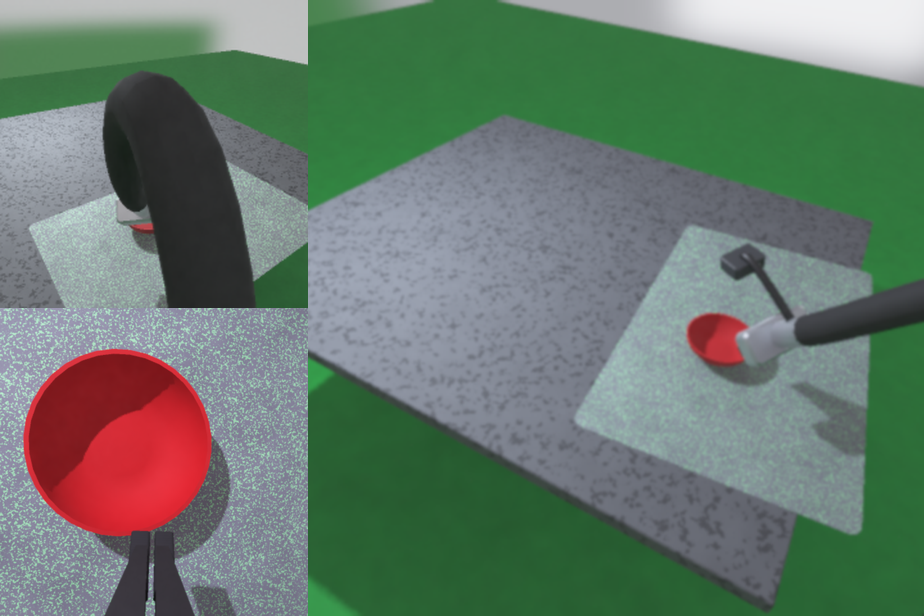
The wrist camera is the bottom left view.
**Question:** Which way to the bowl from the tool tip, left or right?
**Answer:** Left

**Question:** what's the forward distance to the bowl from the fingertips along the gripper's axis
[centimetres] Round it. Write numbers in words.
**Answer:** Eight centimetres

